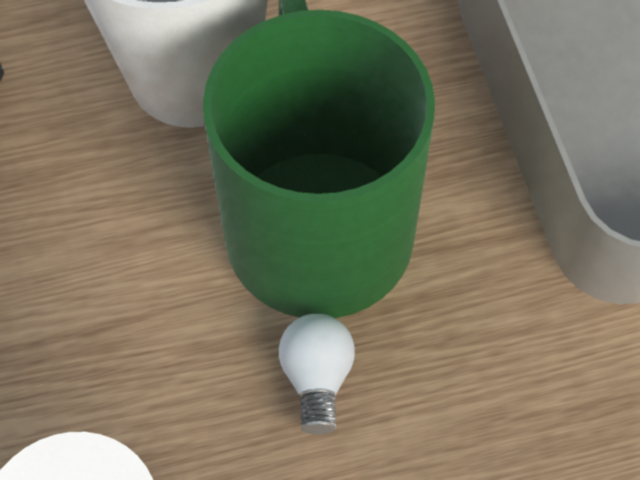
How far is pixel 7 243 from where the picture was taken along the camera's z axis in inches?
18.28

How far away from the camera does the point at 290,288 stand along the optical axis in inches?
16.72

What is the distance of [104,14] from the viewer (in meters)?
0.42

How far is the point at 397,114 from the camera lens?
1.395 feet

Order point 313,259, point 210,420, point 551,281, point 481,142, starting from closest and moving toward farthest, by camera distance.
1. point 313,259
2. point 210,420
3. point 551,281
4. point 481,142

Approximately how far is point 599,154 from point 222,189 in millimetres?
184

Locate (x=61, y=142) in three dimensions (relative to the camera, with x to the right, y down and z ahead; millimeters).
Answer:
(-117, -44, 488)

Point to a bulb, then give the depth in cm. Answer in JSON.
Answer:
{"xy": [317, 367], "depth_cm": 41.0}

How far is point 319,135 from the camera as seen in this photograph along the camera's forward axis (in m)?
0.47

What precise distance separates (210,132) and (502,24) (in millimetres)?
156

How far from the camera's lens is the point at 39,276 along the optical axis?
45.7 cm

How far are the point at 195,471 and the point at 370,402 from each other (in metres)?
0.07

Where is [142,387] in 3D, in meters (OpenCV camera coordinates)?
(-0.071, 0.059, 0.434)

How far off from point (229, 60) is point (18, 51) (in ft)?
0.54

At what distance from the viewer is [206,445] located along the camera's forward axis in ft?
1.39

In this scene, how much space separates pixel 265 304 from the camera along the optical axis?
1.479ft

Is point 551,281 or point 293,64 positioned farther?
point 551,281
